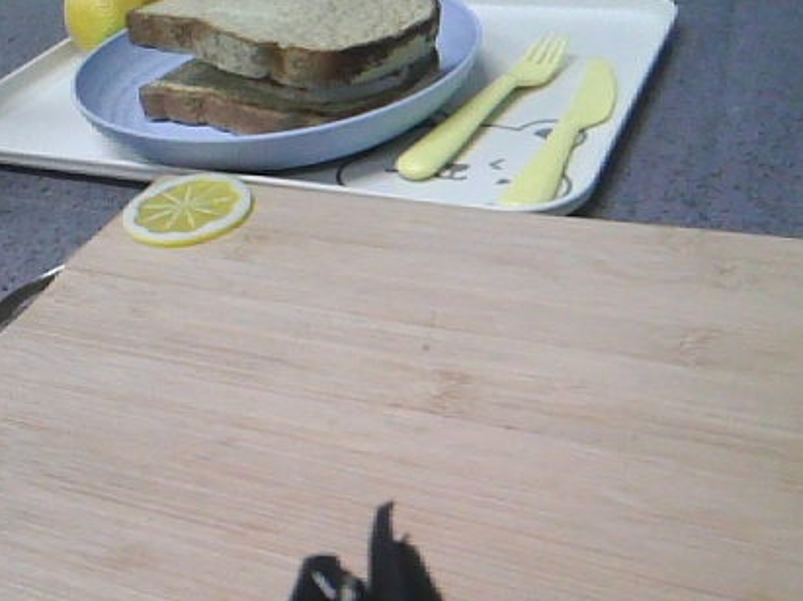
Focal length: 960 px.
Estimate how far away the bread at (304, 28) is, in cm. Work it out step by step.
True span ≈ 15.2 cm
Edges: (153, 3), (431, 49)
Apparent span = √((431 - 153)² + (49 - 3)²) = 282 px
Distance = focal length · true span / apparent span = 960 · 15.2 / 282 = 51.7 cm
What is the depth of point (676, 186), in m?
0.440
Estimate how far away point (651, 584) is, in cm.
25.2
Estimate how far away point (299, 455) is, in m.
0.306
